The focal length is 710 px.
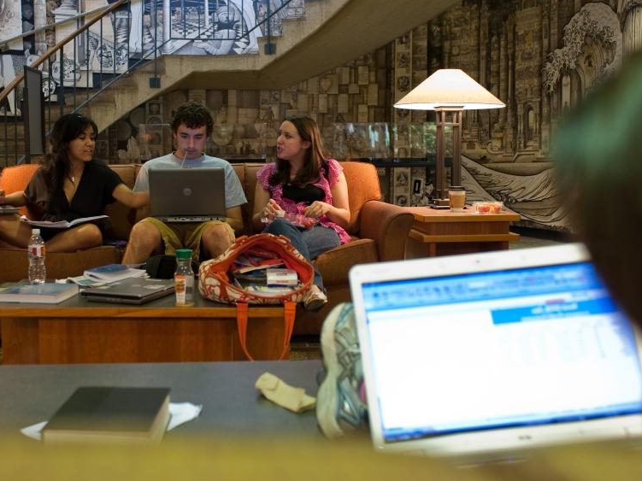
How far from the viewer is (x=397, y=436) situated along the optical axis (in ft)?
2.86

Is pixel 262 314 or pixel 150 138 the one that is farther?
pixel 150 138

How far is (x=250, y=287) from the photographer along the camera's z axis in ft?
8.36

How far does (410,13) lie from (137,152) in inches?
125

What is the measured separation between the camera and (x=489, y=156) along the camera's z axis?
910cm

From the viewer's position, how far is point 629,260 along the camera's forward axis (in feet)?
0.79

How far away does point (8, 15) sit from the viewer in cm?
829

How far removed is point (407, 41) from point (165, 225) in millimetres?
6381

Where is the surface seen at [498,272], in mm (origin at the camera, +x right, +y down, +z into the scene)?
(228, 42, 938)

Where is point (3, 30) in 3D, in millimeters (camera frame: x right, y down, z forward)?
(-3868, -2570, 8262)

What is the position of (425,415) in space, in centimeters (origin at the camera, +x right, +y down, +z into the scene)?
(12, 21, 88)

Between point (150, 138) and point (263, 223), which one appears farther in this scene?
point (150, 138)

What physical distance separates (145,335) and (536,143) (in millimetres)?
6950

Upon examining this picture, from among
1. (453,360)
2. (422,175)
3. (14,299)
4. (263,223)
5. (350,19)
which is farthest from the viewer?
(422,175)

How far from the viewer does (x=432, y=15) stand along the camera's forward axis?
6.78 m

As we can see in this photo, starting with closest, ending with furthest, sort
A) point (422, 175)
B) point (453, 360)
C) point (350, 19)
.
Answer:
point (453, 360)
point (350, 19)
point (422, 175)

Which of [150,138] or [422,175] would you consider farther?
[422,175]

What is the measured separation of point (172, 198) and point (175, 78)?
3901 millimetres

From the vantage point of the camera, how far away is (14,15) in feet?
27.3

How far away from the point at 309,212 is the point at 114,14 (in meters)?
5.95

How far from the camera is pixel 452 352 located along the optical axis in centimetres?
88

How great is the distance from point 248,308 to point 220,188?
1544 mm

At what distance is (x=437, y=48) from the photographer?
9418 millimetres
